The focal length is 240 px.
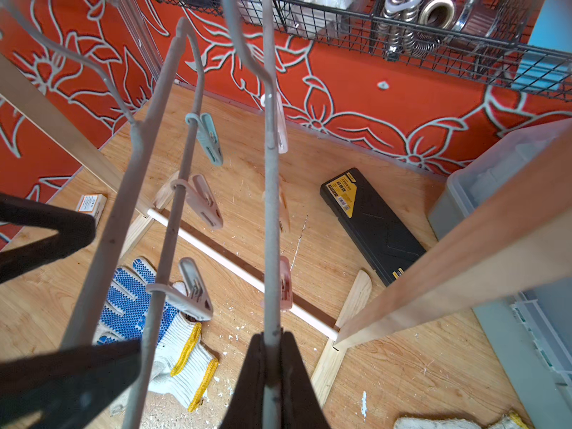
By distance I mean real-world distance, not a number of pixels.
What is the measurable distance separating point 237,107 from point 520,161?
560mm

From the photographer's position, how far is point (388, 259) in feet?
1.386

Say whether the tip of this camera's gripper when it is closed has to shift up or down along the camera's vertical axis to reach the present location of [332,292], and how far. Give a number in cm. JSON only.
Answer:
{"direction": "down", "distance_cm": 7.7}

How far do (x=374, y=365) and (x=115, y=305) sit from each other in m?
0.442

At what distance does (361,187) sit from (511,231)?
0.433 metres

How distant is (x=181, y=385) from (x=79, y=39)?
0.699 m

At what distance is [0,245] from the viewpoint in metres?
0.515

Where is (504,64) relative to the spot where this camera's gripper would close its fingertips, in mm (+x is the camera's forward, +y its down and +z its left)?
(138, -179, -209)

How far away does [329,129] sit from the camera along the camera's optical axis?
58.3 centimetres

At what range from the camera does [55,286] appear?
43.7 centimetres

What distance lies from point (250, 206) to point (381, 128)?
0.318m

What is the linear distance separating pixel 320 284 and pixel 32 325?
52.1 cm

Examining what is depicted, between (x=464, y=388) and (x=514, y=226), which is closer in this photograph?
(x=514, y=226)

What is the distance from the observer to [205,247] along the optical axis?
1.458 ft

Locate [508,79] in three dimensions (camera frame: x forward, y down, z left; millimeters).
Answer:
(239, -120, -212)

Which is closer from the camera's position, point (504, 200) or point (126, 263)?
point (504, 200)

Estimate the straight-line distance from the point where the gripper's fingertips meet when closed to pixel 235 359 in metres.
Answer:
0.342

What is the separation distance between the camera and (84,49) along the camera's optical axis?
1.708 ft

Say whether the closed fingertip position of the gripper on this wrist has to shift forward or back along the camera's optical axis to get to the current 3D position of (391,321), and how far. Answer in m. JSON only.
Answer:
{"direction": "forward", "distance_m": 0.052}

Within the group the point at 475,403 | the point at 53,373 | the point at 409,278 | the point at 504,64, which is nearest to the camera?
the point at 53,373

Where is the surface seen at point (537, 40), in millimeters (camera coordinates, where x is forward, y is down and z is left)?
(209, -135, -208)

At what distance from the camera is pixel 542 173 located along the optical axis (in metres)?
0.062

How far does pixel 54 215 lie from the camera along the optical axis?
112mm

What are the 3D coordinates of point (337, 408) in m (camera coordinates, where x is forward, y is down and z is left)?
(0.357, 0.262, -0.073)

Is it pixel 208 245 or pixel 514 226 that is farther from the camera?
pixel 208 245

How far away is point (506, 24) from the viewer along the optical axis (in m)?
0.232

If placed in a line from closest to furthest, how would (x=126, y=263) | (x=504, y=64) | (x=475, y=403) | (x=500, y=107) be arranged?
(x=504, y=64), (x=475, y=403), (x=500, y=107), (x=126, y=263)
